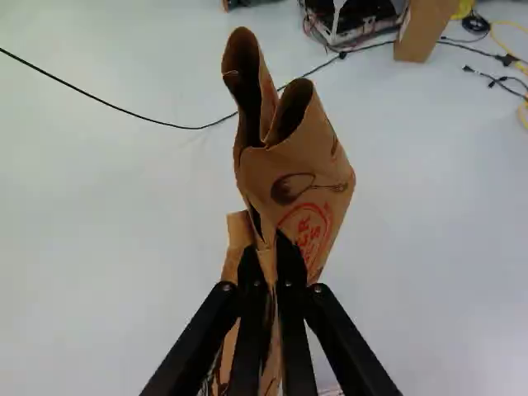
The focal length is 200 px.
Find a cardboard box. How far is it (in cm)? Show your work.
Pixel: (426, 20)
Endpoints: (403, 21), (440, 34)
Apparent size = √((440 − 403)² + (34 − 21)²) = 39 px
True size ≈ 23.6 cm
Distance = focal length × true size / apparent size = 200 × 23.6 / 39 = 121.0 cm
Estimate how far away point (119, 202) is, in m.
1.09
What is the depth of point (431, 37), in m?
1.19
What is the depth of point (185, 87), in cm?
138.9
